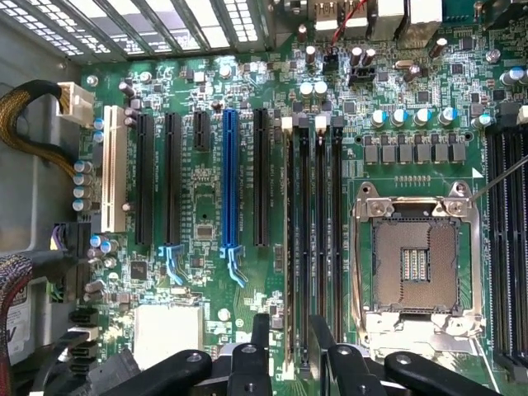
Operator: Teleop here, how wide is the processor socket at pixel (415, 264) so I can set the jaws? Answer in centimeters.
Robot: 4.9 cm
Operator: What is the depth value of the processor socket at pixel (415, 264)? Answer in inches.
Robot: 7.9 in
